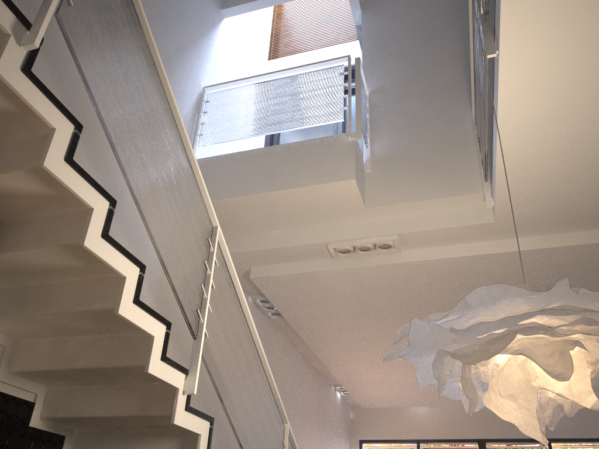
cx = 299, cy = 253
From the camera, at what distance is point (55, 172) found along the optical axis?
193 cm

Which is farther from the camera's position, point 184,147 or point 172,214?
point 184,147

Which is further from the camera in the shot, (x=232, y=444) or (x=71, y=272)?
(x=232, y=444)

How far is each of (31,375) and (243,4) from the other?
4.84 metres

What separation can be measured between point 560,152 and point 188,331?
3.24 metres

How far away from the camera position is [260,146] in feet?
21.7

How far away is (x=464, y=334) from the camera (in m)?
1.73

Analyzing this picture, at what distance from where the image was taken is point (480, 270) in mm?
4872

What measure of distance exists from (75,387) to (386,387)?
257 inches

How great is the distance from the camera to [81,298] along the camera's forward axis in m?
2.37

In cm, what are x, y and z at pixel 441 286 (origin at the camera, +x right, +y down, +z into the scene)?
(143, 33, 520)

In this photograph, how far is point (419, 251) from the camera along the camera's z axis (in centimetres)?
481

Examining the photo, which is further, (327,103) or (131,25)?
(327,103)

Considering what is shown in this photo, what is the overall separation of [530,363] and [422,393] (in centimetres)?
741

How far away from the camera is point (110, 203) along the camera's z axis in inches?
87.5

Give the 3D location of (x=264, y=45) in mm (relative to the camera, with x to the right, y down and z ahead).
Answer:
(-506, -3015, 7537)

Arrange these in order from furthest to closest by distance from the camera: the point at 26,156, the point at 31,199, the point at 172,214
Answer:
the point at 172,214
the point at 31,199
the point at 26,156

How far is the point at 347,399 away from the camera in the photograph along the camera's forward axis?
999 centimetres

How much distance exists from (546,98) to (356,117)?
174 cm

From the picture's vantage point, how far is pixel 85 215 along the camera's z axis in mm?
2191

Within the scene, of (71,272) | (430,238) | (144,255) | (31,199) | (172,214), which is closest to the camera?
(31,199)

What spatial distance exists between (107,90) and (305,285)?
11.1ft

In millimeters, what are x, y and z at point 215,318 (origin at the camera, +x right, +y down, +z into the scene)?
(-478, 373, 2952)
